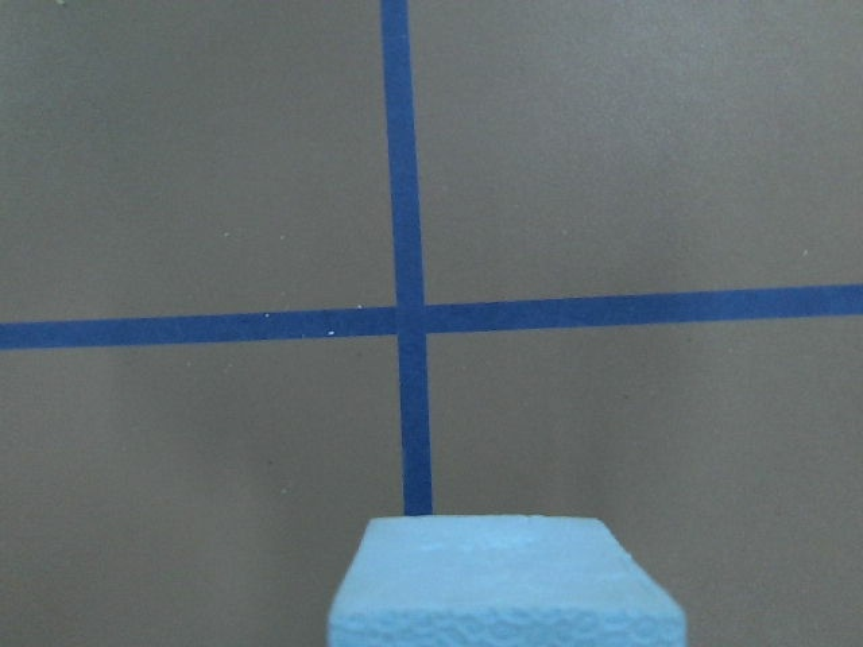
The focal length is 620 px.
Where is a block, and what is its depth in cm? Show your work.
Position in the image: (507, 580)
Edges: (344, 580), (651, 580)
Span in the image = 651 - 344 = 307 px
True span ≈ 5.2 cm
Depth = focal length * true span / span in the image = 620 * 5.2 / 307 = 10.5 cm
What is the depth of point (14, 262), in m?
0.23
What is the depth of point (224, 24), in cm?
23.1
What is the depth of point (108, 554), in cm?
22.3
